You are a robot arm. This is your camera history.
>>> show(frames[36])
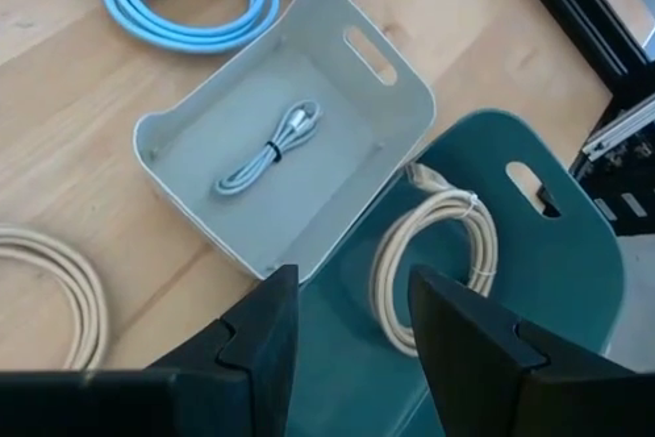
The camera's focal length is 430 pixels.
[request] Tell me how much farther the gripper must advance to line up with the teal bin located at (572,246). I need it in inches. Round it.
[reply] 8 inches
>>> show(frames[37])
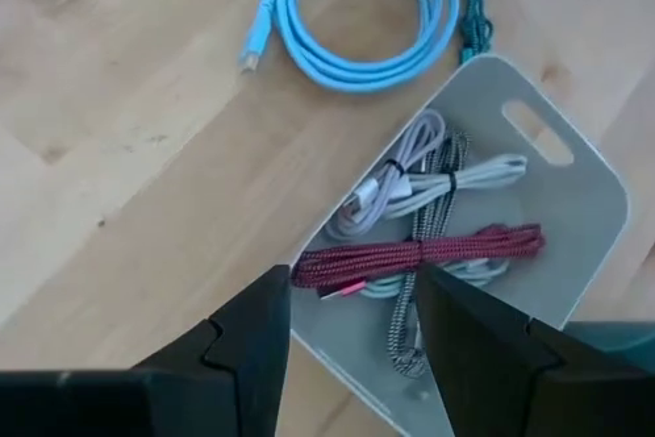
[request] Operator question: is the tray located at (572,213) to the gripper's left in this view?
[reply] no
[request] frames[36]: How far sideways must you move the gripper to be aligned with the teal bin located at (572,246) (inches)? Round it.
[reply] 8 inches right
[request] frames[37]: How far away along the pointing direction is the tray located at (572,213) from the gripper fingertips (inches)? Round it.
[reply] 7 inches
